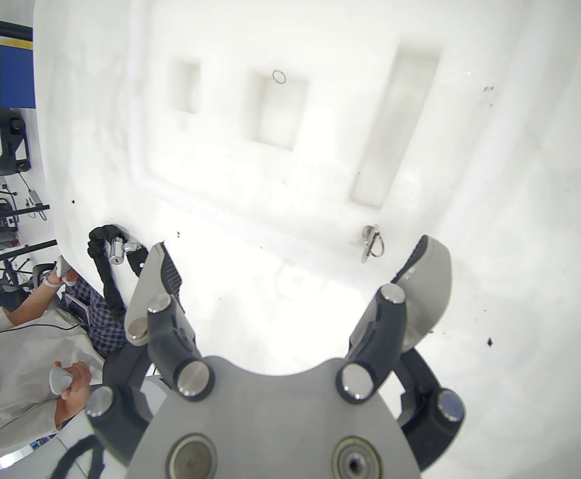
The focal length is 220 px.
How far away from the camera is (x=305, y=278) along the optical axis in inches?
8.89

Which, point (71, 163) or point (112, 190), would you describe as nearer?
point (112, 190)

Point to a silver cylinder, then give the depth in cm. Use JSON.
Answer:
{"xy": [117, 251], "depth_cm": 32.3}

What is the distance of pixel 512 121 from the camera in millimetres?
103

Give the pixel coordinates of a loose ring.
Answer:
(279, 77)

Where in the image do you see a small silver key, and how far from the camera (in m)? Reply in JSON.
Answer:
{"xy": [370, 242], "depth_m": 0.150}

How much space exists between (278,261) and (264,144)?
0.12 metres

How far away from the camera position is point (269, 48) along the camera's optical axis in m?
0.15

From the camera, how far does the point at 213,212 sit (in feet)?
0.68

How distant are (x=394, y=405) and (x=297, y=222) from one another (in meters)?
0.23

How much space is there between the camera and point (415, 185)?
13.1cm

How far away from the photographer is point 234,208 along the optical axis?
0.20m

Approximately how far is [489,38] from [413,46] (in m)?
0.04

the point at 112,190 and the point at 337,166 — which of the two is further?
the point at 112,190

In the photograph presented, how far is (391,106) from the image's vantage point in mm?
126

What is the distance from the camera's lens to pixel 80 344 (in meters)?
0.70

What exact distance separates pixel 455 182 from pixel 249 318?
25.9 centimetres

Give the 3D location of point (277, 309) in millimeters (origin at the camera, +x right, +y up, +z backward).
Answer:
(-8, -93, -256)

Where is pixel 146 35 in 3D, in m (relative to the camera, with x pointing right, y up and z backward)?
(-0.129, 0.187, -0.191)

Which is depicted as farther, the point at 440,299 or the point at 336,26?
the point at 336,26
